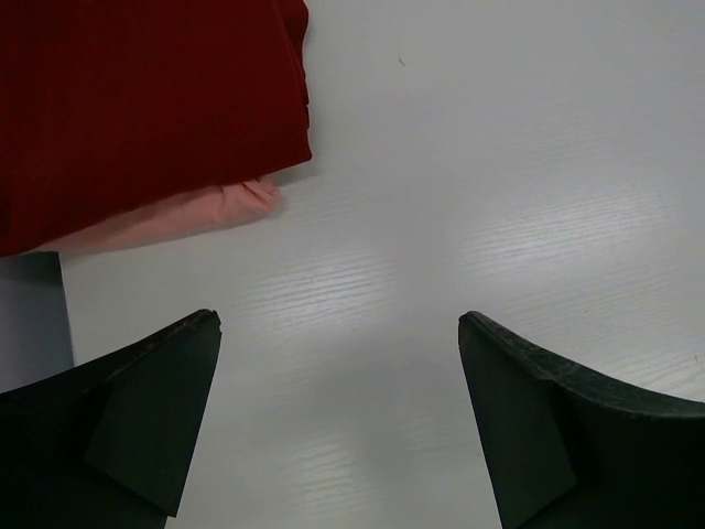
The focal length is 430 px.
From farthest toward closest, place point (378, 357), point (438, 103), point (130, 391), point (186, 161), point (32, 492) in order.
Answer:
1. point (438, 103)
2. point (378, 357)
3. point (186, 161)
4. point (130, 391)
5. point (32, 492)

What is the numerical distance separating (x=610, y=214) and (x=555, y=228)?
1.67 inches

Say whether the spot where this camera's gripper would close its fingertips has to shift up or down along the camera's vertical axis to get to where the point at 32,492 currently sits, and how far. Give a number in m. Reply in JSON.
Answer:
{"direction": "down", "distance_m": 0.018}

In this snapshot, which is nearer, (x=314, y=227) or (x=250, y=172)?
(x=250, y=172)

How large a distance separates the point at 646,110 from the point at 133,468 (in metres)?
0.387

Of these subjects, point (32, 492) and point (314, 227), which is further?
point (314, 227)

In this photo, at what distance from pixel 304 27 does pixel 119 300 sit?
240 millimetres

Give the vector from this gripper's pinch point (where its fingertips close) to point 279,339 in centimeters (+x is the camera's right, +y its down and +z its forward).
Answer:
(-4.8, 3.2, 15.2)

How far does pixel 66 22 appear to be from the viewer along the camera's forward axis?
10.13 inches

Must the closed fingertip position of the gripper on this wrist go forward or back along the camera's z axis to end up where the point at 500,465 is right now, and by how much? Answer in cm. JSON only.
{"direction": "back", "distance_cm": 4.0}

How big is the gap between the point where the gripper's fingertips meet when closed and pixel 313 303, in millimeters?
157

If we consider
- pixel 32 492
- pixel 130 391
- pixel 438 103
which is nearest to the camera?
pixel 32 492

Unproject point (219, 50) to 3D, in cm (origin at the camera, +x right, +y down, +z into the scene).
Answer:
(-8.3, -13.5, 26.2)

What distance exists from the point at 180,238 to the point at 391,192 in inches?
6.18

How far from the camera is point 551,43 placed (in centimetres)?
32.9

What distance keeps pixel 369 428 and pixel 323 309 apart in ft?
0.286

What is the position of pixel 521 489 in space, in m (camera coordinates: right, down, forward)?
(0.037, 0.049, 0.095)

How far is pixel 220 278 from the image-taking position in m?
0.307

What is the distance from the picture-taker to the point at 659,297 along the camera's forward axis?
0.303m

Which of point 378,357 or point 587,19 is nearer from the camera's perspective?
point 378,357

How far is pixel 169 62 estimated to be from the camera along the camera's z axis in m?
0.258

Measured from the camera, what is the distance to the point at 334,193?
0.315m

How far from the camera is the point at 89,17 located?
0.846 ft

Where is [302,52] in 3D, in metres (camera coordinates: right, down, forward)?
(-0.041, -0.167, 0.328)

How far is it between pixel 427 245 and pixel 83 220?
8.88 inches

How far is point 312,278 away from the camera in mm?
307

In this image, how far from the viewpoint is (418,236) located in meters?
0.310
